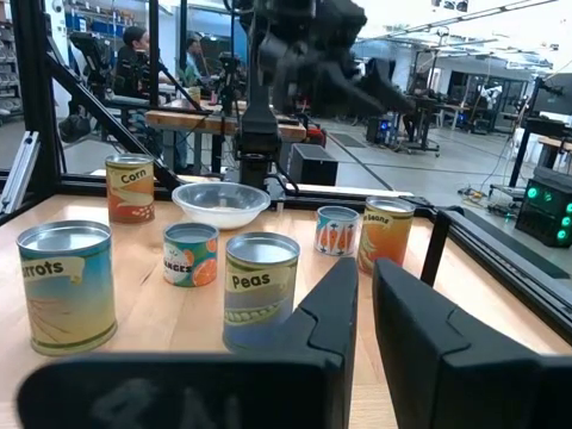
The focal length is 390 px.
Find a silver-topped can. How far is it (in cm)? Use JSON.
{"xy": [334, 237], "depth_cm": 57.2}
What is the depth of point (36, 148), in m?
0.64
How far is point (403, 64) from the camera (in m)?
5.26
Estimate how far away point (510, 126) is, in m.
5.24
